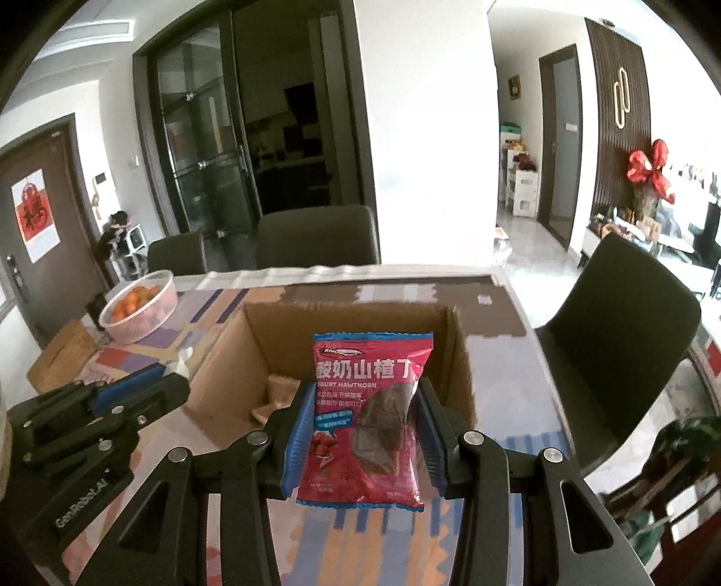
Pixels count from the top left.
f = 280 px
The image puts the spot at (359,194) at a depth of 1376 millimetres.
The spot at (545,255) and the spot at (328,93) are 2202 millimetres apart.
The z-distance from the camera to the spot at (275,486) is 62 millimetres.
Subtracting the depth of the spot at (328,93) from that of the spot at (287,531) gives -948 millimetres.
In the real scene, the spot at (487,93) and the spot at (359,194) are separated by 846 millimetres, point to point.
